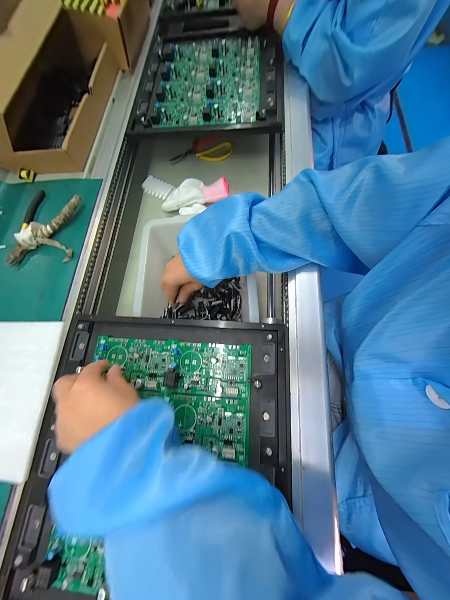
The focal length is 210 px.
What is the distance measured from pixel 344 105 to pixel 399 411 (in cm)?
59.2

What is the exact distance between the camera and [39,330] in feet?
1.024

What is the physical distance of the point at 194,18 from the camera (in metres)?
0.561

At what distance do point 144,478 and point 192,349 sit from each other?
16.0 cm

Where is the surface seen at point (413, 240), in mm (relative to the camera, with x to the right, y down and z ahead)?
(181, -57, 204)

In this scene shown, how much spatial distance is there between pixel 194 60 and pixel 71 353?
678 mm

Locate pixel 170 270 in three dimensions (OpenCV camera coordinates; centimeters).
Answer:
(-8.5, -4.7, 33.1)

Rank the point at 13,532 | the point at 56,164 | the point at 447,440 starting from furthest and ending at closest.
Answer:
the point at 56,164 > the point at 13,532 > the point at 447,440

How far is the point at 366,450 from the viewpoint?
0.706 feet

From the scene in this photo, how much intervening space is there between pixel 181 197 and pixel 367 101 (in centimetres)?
47.1

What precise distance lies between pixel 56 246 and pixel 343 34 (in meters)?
0.597

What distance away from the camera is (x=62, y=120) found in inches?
16.67

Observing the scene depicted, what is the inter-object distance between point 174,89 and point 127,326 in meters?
0.532

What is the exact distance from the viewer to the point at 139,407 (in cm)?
20.2

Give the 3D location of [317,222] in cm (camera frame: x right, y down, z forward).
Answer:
(12.2, -10.3, 28.0)

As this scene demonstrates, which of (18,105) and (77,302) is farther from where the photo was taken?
(18,105)

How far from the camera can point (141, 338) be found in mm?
317

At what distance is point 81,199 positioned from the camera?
37.6cm

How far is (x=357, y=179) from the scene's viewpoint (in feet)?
0.789

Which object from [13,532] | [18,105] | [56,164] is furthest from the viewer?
[18,105]

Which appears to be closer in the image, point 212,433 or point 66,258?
point 212,433

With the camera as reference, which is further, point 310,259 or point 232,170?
point 232,170

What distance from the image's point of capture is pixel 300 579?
17.9 centimetres
